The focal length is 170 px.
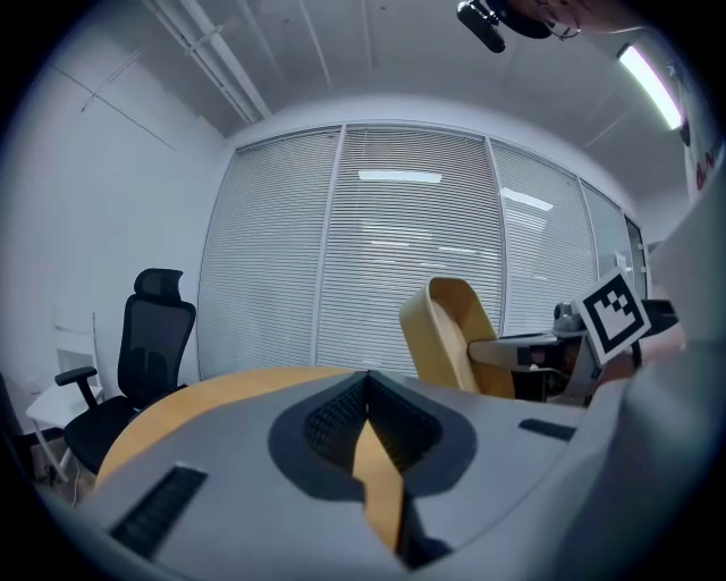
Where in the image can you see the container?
(453, 335)

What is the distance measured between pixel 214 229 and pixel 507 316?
196.7 cm

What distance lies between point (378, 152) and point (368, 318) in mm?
986

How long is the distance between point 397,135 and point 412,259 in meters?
0.846

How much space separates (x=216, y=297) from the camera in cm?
95.6

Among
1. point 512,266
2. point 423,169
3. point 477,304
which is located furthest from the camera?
point 423,169

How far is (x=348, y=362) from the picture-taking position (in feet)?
2.776

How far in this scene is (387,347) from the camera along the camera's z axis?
32.63 inches

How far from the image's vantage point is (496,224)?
0.787m

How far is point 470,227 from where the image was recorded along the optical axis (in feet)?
2.639

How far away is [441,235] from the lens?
32.30 inches

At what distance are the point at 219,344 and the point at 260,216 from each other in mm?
905

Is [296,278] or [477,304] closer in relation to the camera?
[477,304]

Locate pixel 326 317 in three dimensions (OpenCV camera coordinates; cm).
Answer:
(-19.5, 13.2, 86.8)

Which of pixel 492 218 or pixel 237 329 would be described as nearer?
pixel 492 218

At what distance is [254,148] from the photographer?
3.221ft

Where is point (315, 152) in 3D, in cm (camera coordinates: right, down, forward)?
(-31.4, -91.3, 91.9)

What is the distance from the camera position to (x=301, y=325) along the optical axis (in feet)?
2.895
